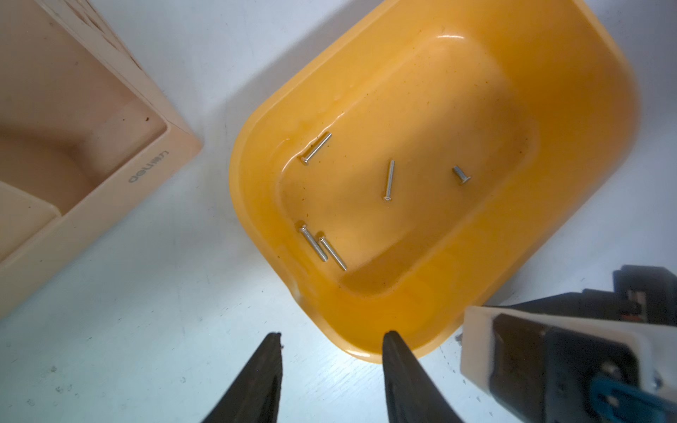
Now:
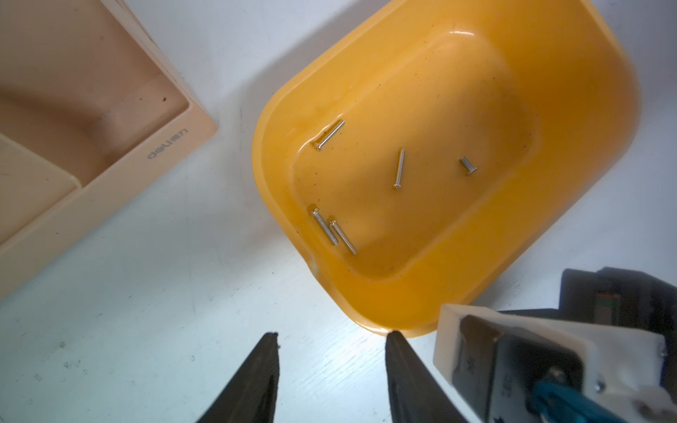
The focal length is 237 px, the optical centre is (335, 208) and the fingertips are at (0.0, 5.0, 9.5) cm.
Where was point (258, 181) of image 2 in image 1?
[236, 204]
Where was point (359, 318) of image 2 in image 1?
[343, 343]
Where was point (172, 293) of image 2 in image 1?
[161, 314]
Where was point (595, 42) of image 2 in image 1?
[590, 44]
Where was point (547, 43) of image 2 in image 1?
[541, 45]
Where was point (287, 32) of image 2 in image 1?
[271, 44]
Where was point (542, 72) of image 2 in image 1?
[537, 75]
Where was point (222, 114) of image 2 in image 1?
[207, 131]
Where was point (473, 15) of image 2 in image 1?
[462, 18]
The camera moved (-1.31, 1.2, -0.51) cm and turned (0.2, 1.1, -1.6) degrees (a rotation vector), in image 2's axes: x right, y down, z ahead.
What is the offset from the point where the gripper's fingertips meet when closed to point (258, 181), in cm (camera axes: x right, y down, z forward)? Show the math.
Match in image 1: (236, 204)
Lens distortion: small
Without the rotation = (236, 204) rotated by (-0.2, -1.1, 1.6) degrees = (231, 202)
Disparity in x = 231 - 258 = -27 px
Pixels from centre = 231 - 335 = -104 px
Depth = (focal length * move right - pixels from centre * move ahead) / disparity = (237 * (-1.31) - (-104) * (-0.51)) / (-27) = (-310.47 - 53.04) / (-27) = -363.51 / (-27) = 13.5 cm
Right of the camera = (x - centre x) * depth / focal length = (258 - 335) * 13.5 / 237 = -4.4 cm
Down from the camera = (y - centre y) * depth / focal length = (181 - 208) * 13.5 / 237 = -1.5 cm
From the fingertips = (right, down, depth) - fingertips = (-4.4, -1.5, 13.5) - (0.0, 5.0, 9.5) = (-4.4, -6.5, 4.0) cm
Between the fingers? no
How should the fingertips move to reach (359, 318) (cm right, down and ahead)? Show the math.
Match in image 1: (343, 343)
Lens distortion: small
Without the rotation = (343, 343) rotated by (-0.2, -1.1, 1.6) degrees = (335, 344)
Disparity in y = 344 - 318 = 26 px
Pixels from centre = 344 - 208 = 136 px
Depth = (focal length * move down - pixels from centre * move ahead) / disparity = (237 * 1.2 - 136 * (-0.51)) / 26 = (284.4 - (-69.36)) / 26 = 353.76 / 26 = 13.6 cm
Right of the camera: about 1.4 cm
Down from the camera: about 5.9 cm
From the fingertips = (right, down, depth) - fingertips = (1.4, 5.9, 13.6) - (0.0, 5.0, 9.5) = (1.4, 0.9, 4.1) cm
Between the fingers? no
